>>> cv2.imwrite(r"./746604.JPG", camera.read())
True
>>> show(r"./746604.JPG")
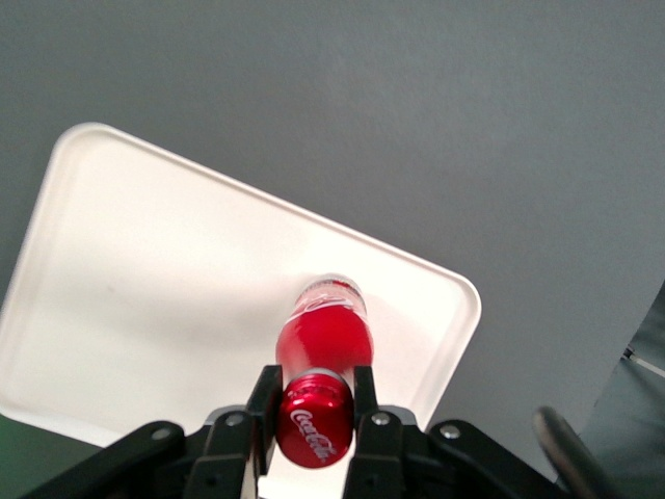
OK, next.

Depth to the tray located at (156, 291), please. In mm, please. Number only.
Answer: 334
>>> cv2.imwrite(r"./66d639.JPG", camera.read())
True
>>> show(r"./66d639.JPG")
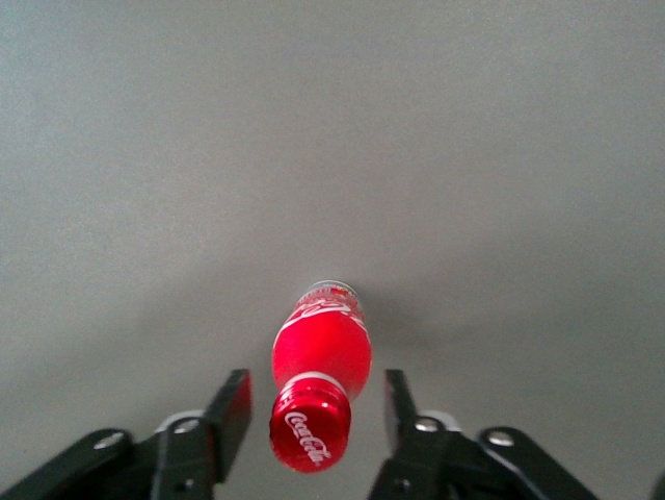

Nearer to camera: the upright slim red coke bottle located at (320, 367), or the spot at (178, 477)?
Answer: spot at (178, 477)
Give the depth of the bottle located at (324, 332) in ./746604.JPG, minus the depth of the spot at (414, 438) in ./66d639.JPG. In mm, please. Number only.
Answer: 78
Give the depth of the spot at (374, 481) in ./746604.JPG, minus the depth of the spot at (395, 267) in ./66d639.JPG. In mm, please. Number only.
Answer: -237
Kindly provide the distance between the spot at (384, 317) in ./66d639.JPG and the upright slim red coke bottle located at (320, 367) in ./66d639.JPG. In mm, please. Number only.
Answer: 169
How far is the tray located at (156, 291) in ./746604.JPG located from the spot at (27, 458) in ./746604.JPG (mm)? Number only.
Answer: 190
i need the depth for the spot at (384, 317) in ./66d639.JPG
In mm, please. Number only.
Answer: 316
